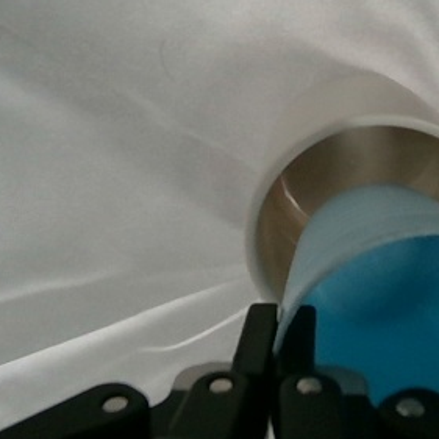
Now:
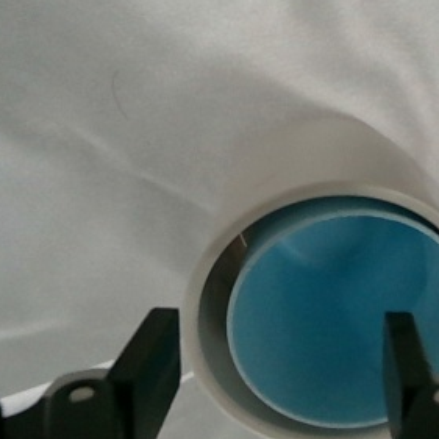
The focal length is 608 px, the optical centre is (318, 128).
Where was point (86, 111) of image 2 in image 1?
[138, 77]
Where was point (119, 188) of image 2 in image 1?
[169, 145]
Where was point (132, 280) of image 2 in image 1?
[181, 229]
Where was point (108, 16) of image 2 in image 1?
out of view
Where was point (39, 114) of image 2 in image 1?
[97, 81]
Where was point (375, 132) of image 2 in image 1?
[395, 86]
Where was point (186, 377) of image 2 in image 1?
[232, 318]
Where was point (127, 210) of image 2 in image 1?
[176, 165]
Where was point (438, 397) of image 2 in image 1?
on the gripper
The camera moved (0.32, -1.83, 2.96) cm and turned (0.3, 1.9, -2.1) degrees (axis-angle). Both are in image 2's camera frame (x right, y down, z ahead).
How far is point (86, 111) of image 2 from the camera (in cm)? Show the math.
Same point in image 1: (138, 77)
Lens distortion: small
With the camera's turn undone = (138, 77) rotated by (-0.3, -1.9, 2.1) degrees = (118, 73)
Disparity in y = 73 - 111 = -38 px
Pixels from centre = 73 - 128 = -55 px
Depth = (focal length * move down - pixels from centre * move ahead) / disparity = (608 * (-1.83) - (-55) * 2.96) / (-38) = (-1112.64 - (-162.8)) / (-38) = -949.84 / (-38) = 25.0 cm
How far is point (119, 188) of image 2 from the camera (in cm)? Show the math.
Same point in image 1: (169, 145)
Lens distortion: small
With the camera's turn undone = (169, 145) rotated by (-0.3, -1.9, 2.1) degrees = (147, 142)
Disparity in y = 142 - 188 = -46 px
Pixels from centre = 142 - 128 = 14 px
Depth = (focal length * move down - pixels from centre * move ahead) / disparity = (608 * (-1.83) - 14 * 2.96) / (-46) = (-1112.64 - 41.44) / (-46) = -1154.08 / (-46) = 25.1 cm
